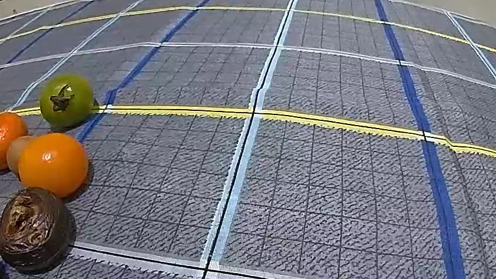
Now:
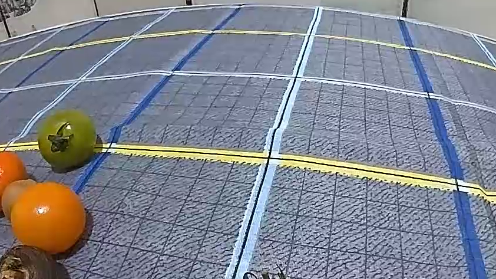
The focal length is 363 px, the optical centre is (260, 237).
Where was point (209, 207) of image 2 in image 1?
[200, 153]
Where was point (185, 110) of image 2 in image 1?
[175, 74]
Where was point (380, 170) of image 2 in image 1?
[353, 122]
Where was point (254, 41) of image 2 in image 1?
[237, 16]
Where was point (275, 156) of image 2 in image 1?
[259, 111]
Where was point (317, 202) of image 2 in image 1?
[298, 147]
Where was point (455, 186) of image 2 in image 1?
[422, 137]
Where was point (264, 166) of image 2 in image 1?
[249, 119]
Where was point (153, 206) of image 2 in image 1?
[149, 154]
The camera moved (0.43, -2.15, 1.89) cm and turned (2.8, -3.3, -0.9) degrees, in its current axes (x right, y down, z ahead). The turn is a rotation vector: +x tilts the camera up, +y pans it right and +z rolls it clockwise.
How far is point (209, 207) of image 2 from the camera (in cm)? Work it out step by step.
In image 1: (200, 153)
Lens distortion: small
Without the rotation = (200, 153) rotated by (-2.8, 3.3, 0.9) degrees = (223, 171)
Parallax in y = 171 - 207 = -36 px
Pixels from centre = 171 - 237 = -66 px
Depth = (focal length · move down - pixels from centre · move ahead) / parallax = (363 · (-2.15) - (-66) · 1.89) / (-36) = (-780.45 - (-124.74)) / (-36) = -655.71 / (-36) = 18.2 cm
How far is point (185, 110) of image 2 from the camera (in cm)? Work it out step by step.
In image 1: (175, 74)
Lens distortion: too large to triangulate
Depth by eye ≈ 23.4 cm
